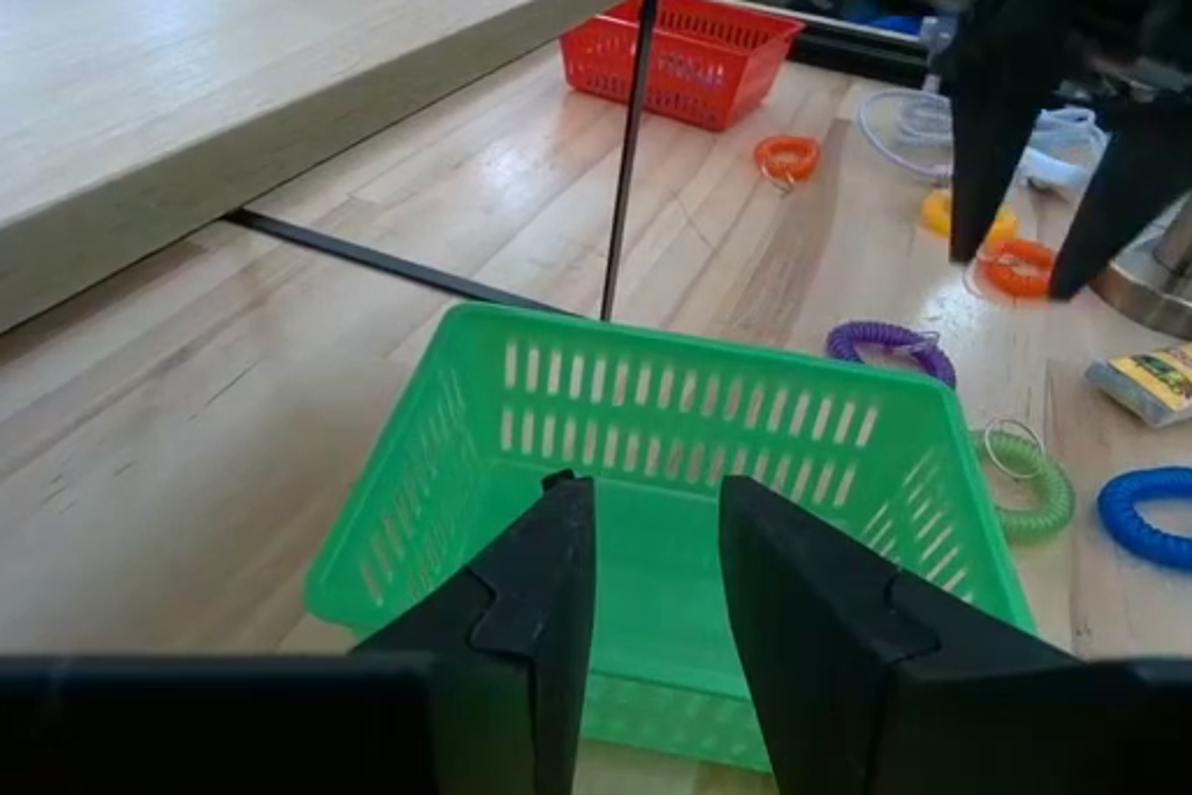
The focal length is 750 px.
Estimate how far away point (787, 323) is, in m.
0.347
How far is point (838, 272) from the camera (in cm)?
38.7
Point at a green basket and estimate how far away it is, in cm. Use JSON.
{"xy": [655, 471], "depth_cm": 25.6}
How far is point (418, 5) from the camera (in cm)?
16.7
